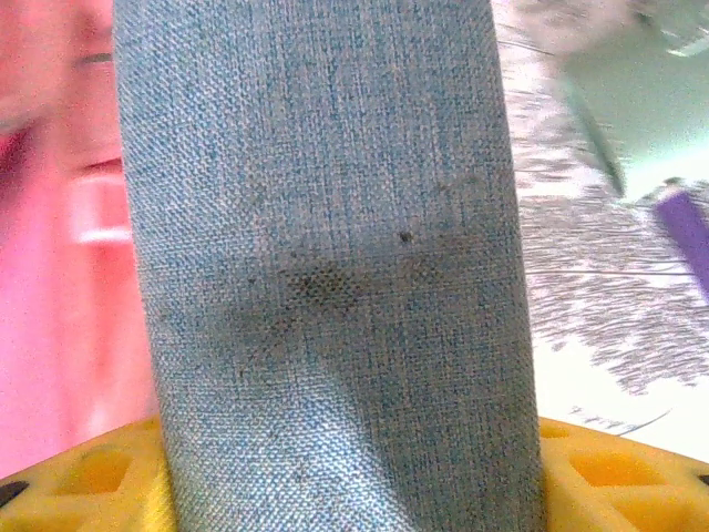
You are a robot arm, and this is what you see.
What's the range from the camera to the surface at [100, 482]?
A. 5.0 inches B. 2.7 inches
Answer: B.
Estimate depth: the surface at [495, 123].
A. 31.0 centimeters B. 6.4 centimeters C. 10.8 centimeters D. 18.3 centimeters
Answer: B.
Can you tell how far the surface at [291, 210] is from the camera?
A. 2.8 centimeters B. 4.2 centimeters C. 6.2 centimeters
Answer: C.
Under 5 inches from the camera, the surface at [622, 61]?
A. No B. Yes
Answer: A.
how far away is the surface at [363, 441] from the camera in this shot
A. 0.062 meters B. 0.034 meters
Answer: A.
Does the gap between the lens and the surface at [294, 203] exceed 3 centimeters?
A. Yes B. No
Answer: A.
